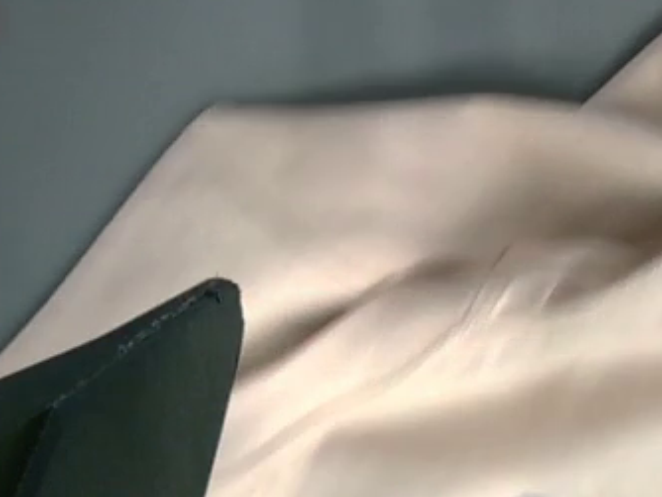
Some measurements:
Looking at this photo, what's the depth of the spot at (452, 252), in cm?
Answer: 23.9 centimetres
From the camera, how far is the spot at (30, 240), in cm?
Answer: 25.2 centimetres
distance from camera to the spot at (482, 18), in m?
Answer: 0.240 metres
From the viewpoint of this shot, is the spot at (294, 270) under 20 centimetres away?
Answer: No
